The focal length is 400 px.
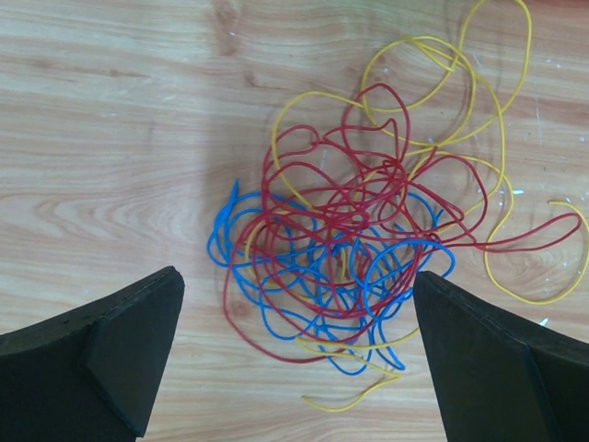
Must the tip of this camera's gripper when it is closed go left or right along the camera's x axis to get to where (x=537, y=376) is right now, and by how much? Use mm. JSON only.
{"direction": "right", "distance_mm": 43}

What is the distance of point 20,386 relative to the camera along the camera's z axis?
0.209ft

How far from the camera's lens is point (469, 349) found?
0.325ft

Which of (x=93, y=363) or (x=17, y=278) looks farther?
(x=17, y=278)

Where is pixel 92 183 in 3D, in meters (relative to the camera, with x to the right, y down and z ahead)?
(-0.119, -0.022, 0.234)

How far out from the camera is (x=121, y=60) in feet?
0.73

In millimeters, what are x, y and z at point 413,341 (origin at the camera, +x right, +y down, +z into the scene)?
(83, 83, 272)

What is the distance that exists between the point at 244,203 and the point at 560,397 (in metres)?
0.20

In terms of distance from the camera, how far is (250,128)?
23.7cm

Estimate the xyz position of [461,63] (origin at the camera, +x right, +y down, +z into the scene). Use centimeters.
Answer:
(10.2, -9.6, 24.0)

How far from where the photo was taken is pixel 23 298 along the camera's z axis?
24.3 centimetres

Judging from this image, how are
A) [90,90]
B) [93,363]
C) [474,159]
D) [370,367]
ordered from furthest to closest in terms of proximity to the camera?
[370,367] → [474,159] → [90,90] → [93,363]

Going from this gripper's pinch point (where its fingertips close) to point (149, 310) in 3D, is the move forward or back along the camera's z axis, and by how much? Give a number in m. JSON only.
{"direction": "back", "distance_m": 0.032}

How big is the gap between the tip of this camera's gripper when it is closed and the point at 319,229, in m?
0.10

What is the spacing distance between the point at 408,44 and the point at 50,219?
0.777 feet

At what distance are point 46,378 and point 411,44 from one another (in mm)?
241

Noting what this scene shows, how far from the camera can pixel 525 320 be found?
9.4cm

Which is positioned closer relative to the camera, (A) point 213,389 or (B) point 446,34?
(B) point 446,34

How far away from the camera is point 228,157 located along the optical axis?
0.24m

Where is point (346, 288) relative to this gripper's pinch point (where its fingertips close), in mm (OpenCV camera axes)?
(31, 22, 99)

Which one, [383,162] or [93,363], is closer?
[93,363]

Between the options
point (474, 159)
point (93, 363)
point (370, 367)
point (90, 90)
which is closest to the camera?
point (93, 363)

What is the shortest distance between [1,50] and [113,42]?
6.0cm

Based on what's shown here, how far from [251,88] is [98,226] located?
12.2 cm

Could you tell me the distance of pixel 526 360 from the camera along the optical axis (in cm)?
7.4

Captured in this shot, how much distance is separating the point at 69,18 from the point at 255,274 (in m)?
0.18

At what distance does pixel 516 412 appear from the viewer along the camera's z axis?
0.254 ft
